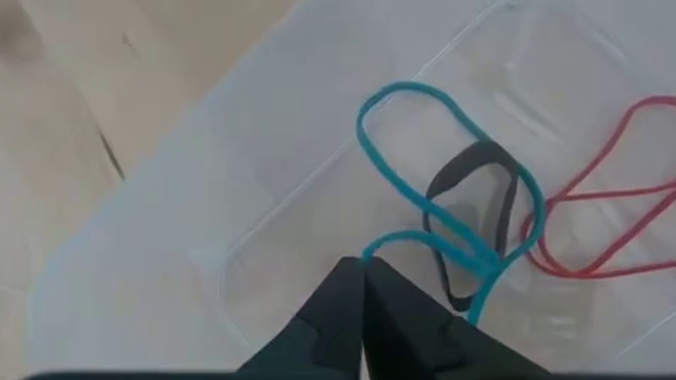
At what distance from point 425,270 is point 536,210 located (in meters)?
0.042

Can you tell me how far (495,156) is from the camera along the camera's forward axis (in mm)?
164

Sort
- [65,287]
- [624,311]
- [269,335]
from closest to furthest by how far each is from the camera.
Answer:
[624,311], [269,335], [65,287]

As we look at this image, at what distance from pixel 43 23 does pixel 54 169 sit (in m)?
0.070

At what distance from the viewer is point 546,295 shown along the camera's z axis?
15.7 cm

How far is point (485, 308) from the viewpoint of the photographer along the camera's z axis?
16.1 cm

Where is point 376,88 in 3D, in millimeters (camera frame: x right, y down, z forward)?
(14, -38, 177)

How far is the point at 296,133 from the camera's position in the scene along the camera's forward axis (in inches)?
7.19

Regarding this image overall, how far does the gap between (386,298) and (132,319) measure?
15.1 centimetres

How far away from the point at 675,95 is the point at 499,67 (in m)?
0.055

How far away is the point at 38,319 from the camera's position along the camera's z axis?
202mm

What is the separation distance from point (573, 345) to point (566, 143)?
6.8cm

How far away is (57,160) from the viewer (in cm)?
20.6

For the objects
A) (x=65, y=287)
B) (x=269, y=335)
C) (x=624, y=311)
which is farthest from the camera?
(x=65, y=287)

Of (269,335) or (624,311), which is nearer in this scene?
(624,311)

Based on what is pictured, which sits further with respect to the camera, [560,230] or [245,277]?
[245,277]

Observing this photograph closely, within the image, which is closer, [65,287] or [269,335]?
[269,335]

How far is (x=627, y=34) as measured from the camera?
161 mm

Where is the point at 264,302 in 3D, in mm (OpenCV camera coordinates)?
(-29, 44, 179)

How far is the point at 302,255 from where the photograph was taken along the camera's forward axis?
6.98 inches

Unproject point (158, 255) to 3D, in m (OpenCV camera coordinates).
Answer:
(-0.077, 0.028, 0.192)

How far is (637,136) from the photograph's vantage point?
156 millimetres
